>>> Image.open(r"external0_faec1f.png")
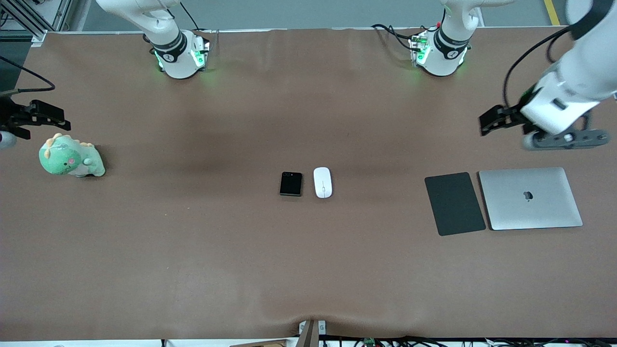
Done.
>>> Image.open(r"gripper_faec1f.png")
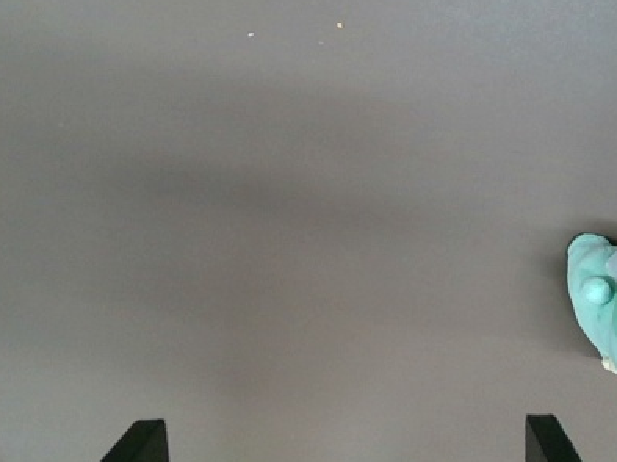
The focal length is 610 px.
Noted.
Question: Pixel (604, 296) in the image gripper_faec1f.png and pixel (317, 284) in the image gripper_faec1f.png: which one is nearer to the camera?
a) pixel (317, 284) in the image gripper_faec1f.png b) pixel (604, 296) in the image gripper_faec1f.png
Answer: b) pixel (604, 296) in the image gripper_faec1f.png

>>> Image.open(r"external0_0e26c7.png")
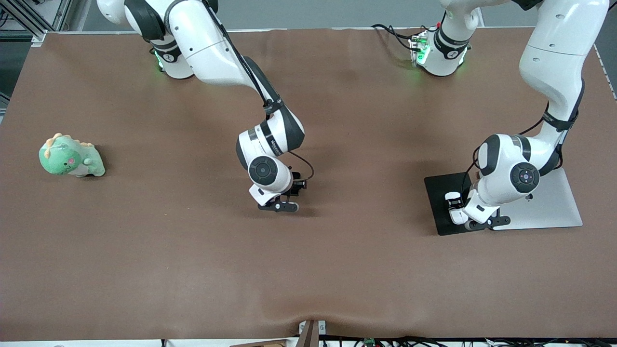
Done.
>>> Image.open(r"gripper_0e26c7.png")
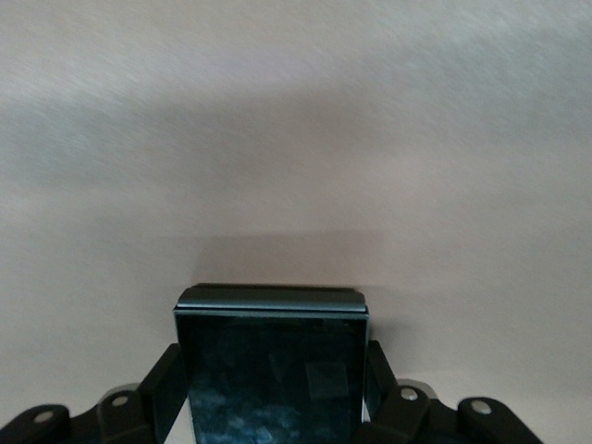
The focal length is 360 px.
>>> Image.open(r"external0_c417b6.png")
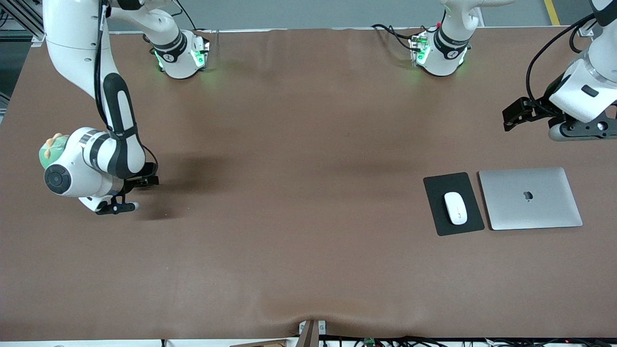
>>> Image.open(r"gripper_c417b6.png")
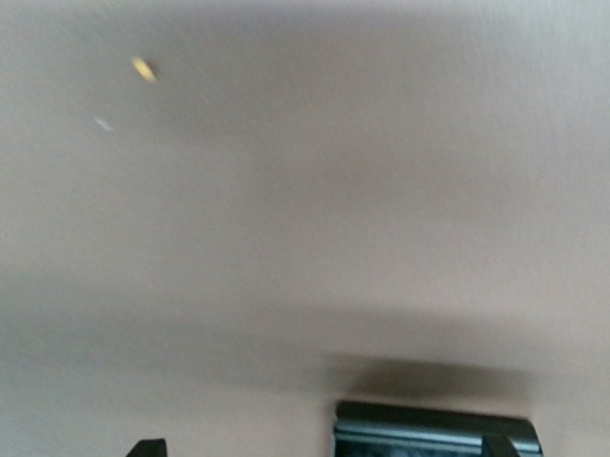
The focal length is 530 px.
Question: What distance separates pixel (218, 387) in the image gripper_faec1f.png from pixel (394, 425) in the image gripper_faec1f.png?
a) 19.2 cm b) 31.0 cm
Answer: a) 19.2 cm

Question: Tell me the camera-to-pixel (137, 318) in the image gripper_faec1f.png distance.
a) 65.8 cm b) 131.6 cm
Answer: a) 65.8 cm

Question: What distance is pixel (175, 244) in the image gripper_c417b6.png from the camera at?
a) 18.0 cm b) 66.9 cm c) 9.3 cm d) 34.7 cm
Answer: a) 18.0 cm

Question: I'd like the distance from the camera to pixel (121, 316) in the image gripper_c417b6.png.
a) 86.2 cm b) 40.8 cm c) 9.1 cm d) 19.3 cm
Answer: d) 19.3 cm

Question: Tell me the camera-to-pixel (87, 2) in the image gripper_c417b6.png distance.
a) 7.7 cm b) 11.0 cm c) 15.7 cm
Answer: c) 15.7 cm

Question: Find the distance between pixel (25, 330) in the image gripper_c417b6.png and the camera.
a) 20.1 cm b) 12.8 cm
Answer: a) 20.1 cm

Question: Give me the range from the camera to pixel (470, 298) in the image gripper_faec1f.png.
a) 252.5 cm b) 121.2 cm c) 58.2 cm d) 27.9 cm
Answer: c) 58.2 cm

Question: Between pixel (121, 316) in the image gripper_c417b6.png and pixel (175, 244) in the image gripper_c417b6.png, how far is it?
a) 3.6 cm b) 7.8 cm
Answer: a) 3.6 cm

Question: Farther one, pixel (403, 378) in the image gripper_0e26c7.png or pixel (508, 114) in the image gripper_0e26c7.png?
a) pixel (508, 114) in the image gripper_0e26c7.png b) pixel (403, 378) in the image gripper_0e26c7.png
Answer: b) pixel (403, 378) in the image gripper_0e26c7.png

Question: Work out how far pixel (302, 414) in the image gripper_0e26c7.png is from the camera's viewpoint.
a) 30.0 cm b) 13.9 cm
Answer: b) 13.9 cm

